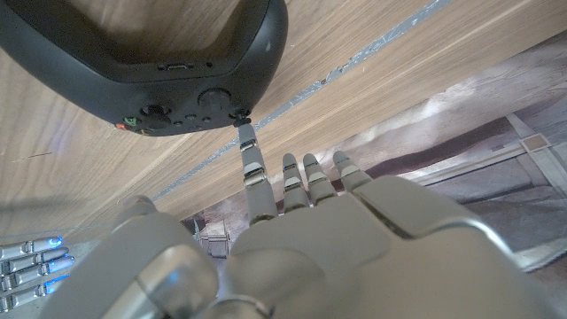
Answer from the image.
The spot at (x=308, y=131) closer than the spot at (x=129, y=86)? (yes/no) No
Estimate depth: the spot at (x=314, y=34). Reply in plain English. The camera sees the spot at (x=314, y=34) at a depth of 0.179 m.
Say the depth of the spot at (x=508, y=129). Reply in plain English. The spot at (x=508, y=129) appears at a camera distance of 0.361 m.
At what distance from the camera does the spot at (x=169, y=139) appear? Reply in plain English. In this image, the depth of the spot at (x=169, y=139) is roughly 0.263 m.
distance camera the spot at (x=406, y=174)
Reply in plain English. The z-distance from the camera to the spot at (x=406, y=174) is 0.419 m.
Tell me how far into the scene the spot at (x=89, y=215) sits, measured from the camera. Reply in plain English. From the viewpoint of this photo, the spot at (x=89, y=215) is 0.441 m away.
